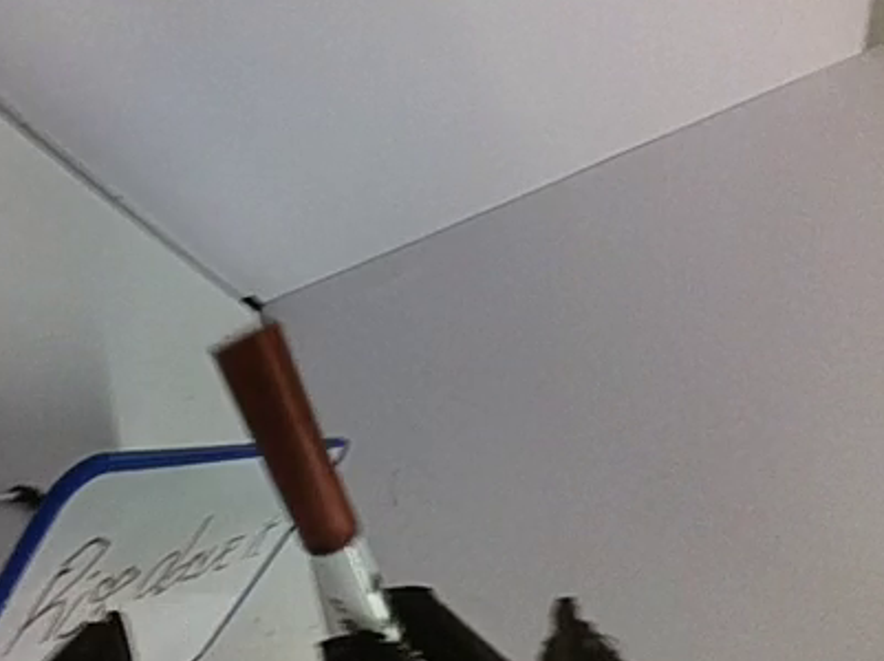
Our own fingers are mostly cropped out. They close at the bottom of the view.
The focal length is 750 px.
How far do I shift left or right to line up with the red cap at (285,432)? Left: 0.4 in.
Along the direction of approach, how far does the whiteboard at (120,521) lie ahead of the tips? 5.2 in.
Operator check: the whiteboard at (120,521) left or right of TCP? Left.
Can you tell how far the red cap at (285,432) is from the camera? 4.7 in.
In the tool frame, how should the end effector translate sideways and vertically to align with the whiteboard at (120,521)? Left: 3.3 in; down: 4.2 in.
